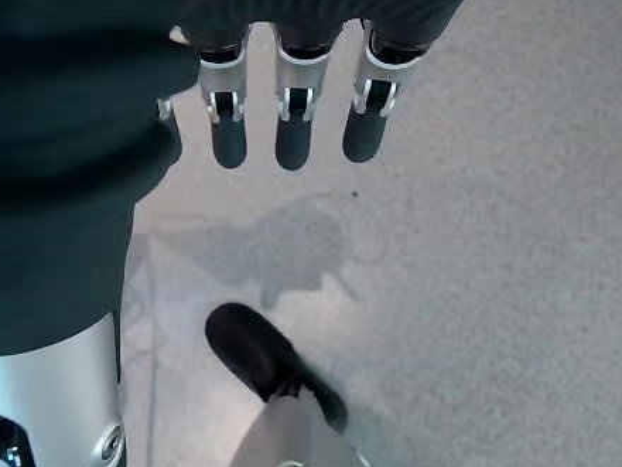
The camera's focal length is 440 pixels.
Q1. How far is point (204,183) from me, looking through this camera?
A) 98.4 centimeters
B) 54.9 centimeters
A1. B

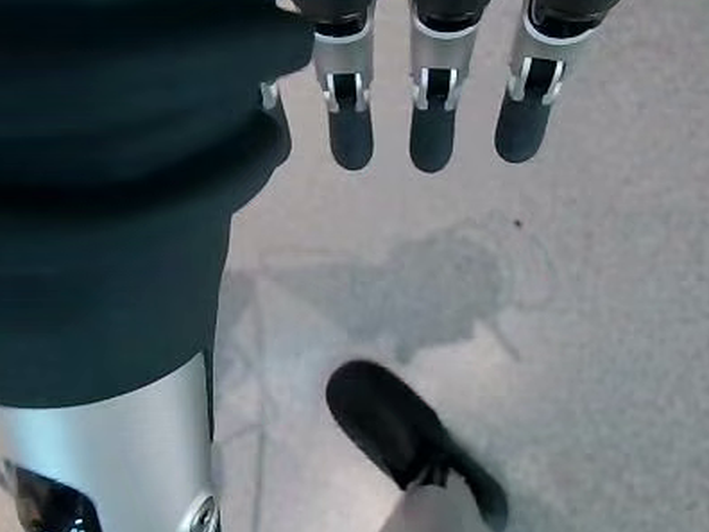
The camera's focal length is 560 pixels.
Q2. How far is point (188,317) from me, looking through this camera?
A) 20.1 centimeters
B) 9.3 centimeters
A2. B

